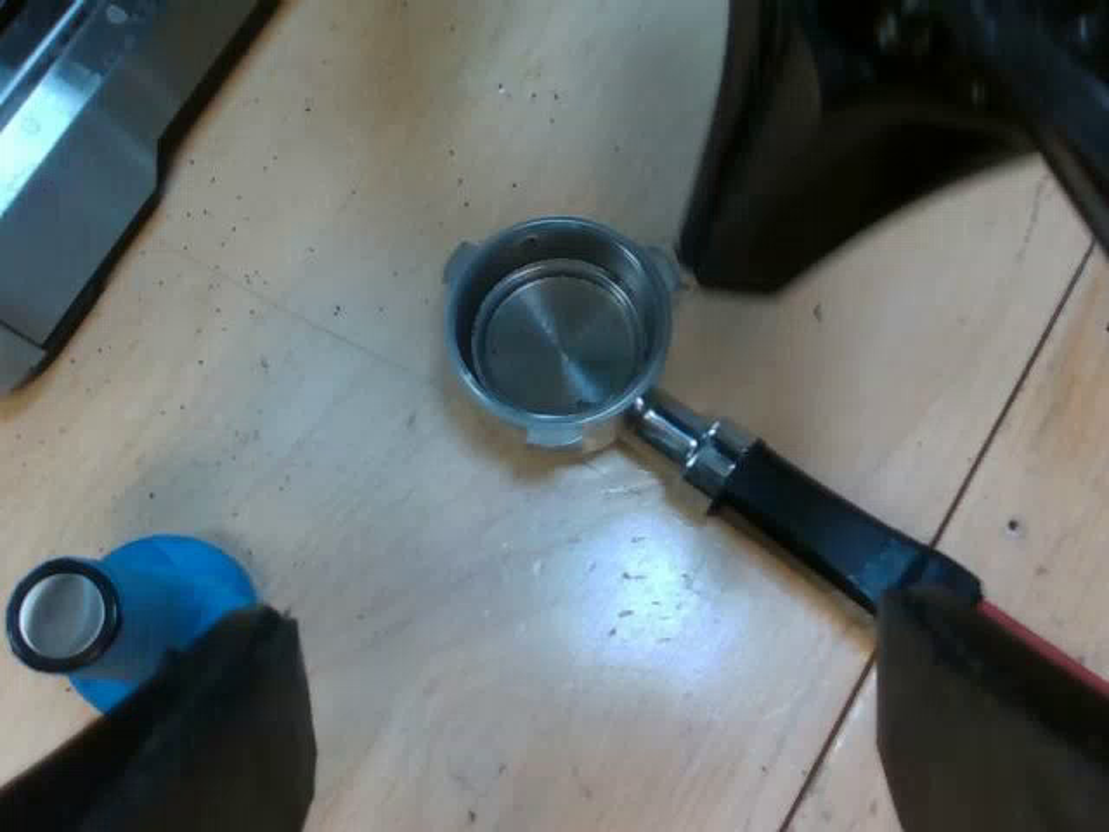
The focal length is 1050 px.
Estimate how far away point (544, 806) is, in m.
0.28
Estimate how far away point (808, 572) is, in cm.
29.7
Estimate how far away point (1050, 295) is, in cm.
31.8
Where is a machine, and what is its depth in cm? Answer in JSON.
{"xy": [68, 156], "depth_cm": 26.7}
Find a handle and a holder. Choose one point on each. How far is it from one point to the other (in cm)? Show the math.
Handle: at (817, 522), depth ≈ 27.7 cm
Holder: at (558, 330), depth ≈ 29.5 cm
Difference in the image plane ≈ 8.6 cm
Depth difference = 29.5 - 27.7 = 1.8 cm
Distance = √(difference in the image plane² + depth difference²) = √(8.6² + 1.8²) = 8.8 cm
